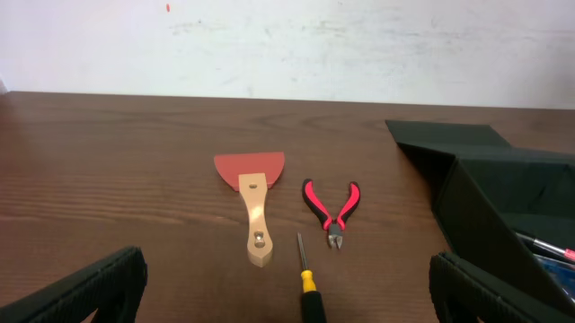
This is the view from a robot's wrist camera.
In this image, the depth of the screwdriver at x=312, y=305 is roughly 239 mm.
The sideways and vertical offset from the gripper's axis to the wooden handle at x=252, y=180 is 46 mm left and 110 mm down.
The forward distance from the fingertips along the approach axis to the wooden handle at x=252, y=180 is 247 mm.
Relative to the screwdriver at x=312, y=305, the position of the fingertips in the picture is higher.
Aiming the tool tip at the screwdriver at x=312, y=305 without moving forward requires 19 mm right and 139 mm down.
